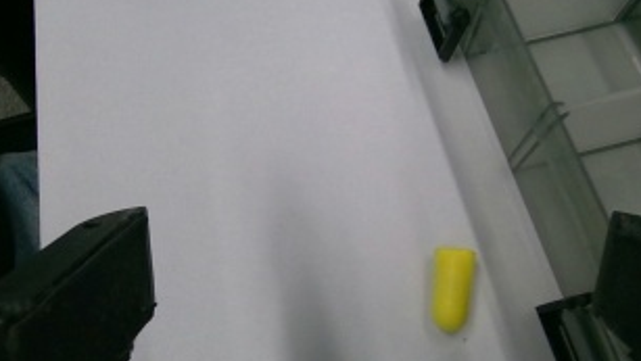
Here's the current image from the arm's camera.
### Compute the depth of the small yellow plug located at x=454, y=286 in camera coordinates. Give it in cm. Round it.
14 centimeters

